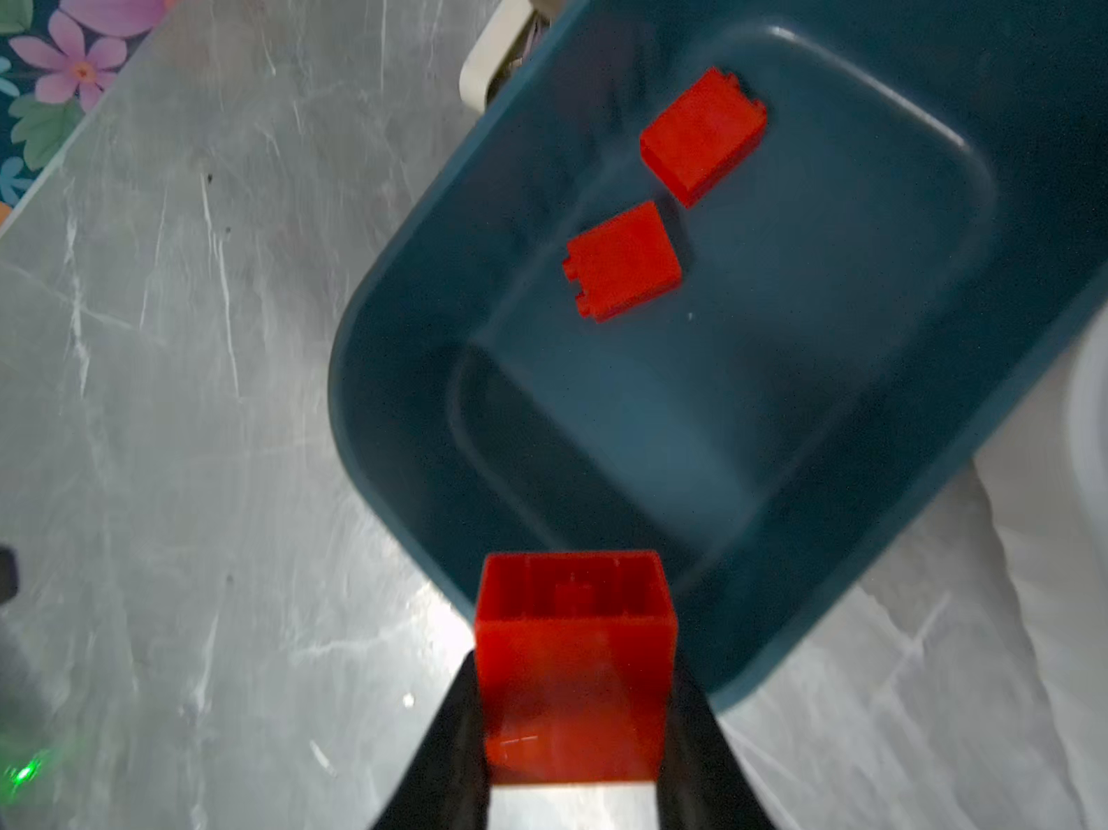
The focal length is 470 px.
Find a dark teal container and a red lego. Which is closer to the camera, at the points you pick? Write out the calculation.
Dark teal container: at (879, 436), depth ≈ 15.6 cm
Red lego: at (573, 667), depth ≈ 7.3 cm
Comparison: 7.3 < 15.6
Answer: red lego
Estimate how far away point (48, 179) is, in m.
0.280
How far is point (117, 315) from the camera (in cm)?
25.9
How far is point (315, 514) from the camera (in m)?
0.225
